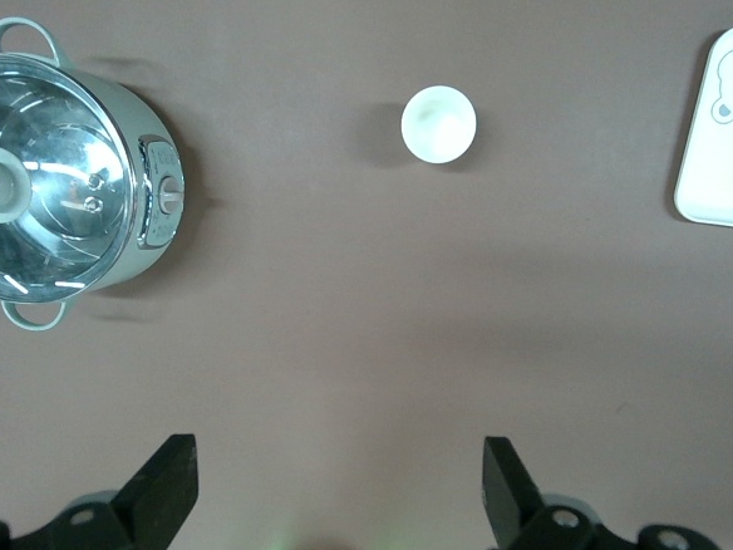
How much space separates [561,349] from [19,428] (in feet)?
2.452

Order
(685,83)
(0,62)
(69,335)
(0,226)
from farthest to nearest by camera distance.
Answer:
(69,335) → (685,83) → (0,226) → (0,62)

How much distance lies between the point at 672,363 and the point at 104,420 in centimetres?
76.5

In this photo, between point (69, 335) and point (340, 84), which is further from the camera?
point (69, 335)

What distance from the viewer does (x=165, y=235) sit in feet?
1.781

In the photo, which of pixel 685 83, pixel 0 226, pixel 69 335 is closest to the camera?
pixel 0 226

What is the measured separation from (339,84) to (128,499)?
53.8 cm

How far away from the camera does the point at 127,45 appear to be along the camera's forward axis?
1.892ft

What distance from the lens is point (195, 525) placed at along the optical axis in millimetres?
692

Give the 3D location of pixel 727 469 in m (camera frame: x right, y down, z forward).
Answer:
(0.489, 0.263, 0.648)

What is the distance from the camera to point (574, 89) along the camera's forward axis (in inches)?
22.36

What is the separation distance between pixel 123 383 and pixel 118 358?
36 mm

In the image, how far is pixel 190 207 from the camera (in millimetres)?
609

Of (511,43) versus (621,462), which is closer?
(511,43)

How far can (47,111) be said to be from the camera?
0.527m

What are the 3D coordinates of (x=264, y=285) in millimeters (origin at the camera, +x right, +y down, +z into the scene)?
(-131, 14, 624)

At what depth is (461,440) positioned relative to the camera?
2.143 ft

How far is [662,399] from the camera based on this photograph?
0.633 meters

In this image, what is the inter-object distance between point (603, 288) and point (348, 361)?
1.108ft

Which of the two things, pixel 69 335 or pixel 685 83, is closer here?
pixel 685 83

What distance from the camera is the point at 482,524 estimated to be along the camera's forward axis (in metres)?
0.675

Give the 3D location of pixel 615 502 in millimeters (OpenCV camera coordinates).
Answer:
(345, 316, 662)

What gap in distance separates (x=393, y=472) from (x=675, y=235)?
1.564ft
